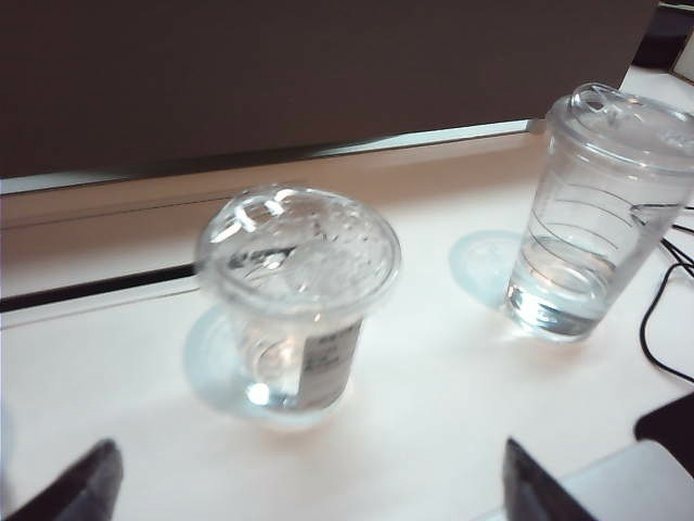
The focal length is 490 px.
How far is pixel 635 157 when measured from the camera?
0.247 m

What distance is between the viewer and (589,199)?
26.9 cm

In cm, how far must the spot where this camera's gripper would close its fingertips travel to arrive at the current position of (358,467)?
18.1

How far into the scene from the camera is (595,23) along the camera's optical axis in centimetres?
51.3

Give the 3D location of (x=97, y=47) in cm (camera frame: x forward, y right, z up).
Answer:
(35.7, -18.7, 15.5)

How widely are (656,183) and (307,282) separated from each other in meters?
0.181

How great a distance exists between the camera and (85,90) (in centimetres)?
37.2

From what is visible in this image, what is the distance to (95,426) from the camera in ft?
0.873

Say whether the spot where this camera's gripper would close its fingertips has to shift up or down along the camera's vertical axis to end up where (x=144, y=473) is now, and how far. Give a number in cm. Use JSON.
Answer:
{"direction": "down", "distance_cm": 6.9}

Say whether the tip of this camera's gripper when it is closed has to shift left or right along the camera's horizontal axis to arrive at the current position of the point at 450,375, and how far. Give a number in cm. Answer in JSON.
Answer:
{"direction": "right", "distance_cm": 6.9}

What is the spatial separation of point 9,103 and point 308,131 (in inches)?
9.23

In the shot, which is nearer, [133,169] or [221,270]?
[221,270]

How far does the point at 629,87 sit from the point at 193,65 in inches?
26.02

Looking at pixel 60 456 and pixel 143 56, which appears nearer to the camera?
pixel 60 456

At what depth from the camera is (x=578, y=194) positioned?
27.3 cm

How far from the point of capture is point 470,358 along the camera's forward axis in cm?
32.4

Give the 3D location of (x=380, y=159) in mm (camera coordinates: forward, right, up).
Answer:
(517, 25, 108)

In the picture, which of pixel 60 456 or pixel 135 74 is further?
pixel 135 74

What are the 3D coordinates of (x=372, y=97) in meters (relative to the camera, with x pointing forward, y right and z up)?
(0.470, 0.016, 0.157)

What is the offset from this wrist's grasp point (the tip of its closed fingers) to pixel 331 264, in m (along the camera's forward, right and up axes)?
(0.129, -0.002, 0.037)

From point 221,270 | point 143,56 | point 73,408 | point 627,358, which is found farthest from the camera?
point 143,56

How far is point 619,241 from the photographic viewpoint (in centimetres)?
27.9

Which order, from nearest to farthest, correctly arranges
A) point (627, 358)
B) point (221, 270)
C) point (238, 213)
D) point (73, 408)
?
point (221, 270), point (238, 213), point (73, 408), point (627, 358)

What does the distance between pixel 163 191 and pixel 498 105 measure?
35.6 cm

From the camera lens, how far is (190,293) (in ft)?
1.134

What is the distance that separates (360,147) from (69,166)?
27.4 centimetres

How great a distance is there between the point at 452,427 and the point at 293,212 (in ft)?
0.504
